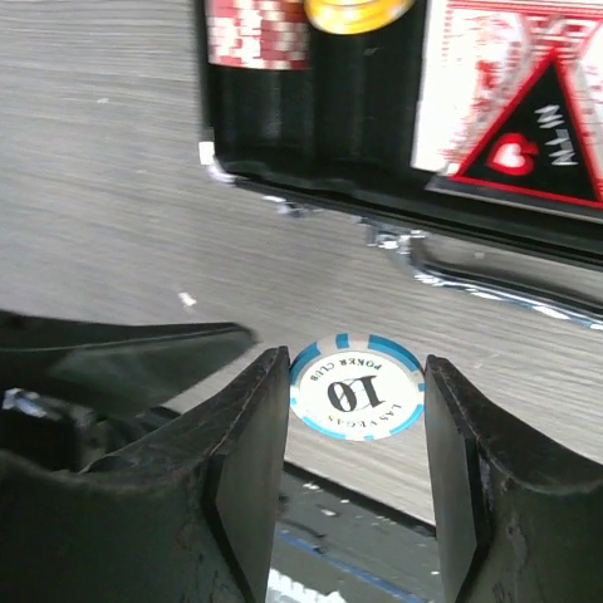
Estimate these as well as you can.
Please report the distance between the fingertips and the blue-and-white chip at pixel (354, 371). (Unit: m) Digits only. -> 0.002
